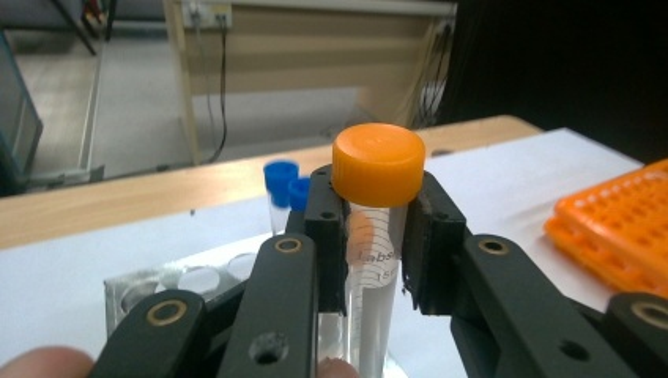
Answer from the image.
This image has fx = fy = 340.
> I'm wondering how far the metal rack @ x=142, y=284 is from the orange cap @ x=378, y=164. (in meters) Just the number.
0.13
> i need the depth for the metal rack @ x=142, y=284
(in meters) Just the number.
0.16
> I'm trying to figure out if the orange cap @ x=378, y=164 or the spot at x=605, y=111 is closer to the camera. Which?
orange cap @ x=378, y=164
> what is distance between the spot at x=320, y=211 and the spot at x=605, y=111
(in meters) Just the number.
1.30
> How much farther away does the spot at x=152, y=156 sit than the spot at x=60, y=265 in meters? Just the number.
1.36
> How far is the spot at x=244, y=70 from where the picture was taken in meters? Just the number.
1.43
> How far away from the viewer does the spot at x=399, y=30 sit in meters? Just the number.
1.64
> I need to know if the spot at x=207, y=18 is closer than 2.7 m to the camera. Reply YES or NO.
YES
